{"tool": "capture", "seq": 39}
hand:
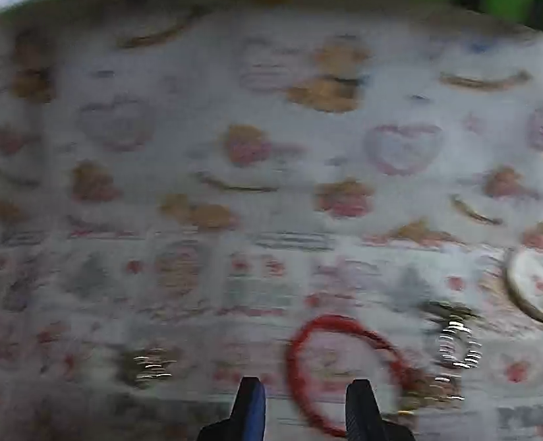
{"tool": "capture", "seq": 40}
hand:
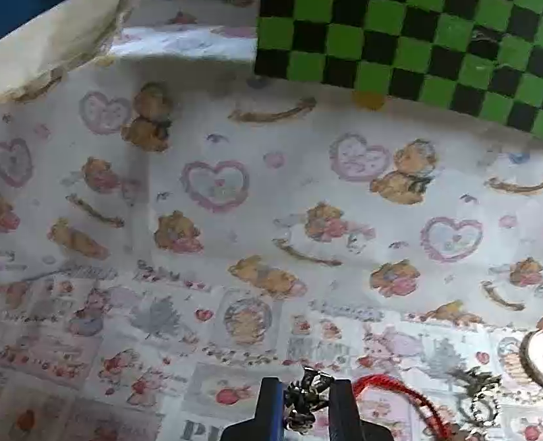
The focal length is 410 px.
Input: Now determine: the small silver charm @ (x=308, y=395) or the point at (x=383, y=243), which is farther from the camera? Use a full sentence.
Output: Between the point at (x=383, y=243) and the small silver charm @ (x=308, y=395), the one that lies farther from the camera is the point at (x=383, y=243).
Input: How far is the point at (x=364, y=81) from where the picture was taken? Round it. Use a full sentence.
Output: The point at (x=364, y=81) is at a depth of 15 cm.
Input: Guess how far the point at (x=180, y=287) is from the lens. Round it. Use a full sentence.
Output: The estimated depth of the point at (x=180, y=287) from the camera is 25 cm.
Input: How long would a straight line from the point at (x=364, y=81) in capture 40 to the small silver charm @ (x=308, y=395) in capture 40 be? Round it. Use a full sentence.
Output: The point at (x=364, y=81) in capture 40 and the small silver charm @ (x=308, y=395) in capture 40 sit about 12 cm from each other.
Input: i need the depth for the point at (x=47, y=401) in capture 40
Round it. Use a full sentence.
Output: The depth at the point at (x=47, y=401) in capture 40 is 17 cm.
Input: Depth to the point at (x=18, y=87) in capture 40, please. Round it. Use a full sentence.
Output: By my estimate, the point at (x=18, y=87) in capture 40 is 18 cm from the camera.
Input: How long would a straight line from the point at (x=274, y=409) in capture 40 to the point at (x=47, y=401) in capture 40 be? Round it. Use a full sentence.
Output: A string stretched from the point at (x=274, y=409) in capture 40 to the point at (x=47, y=401) in capture 40 would measure 15 cm.
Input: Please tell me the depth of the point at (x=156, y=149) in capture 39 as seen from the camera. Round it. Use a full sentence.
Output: Looking through the camera, the point at (x=156, y=149) in capture 39 is about 18 cm away.
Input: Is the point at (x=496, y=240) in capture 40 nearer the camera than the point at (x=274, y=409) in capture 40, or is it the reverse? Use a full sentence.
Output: Depth-wise, of the point at (x=496, y=240) in capture 40 and the point at (x=274, y=409) in capture 40, the nearer is the point at (x=274, y=409) in capture 40.
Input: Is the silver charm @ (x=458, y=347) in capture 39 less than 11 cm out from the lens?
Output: no
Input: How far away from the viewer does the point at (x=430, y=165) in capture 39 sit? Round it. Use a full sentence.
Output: The point at (x=430, y=165) in capture 39 appears at a camera distance of 18 cm.
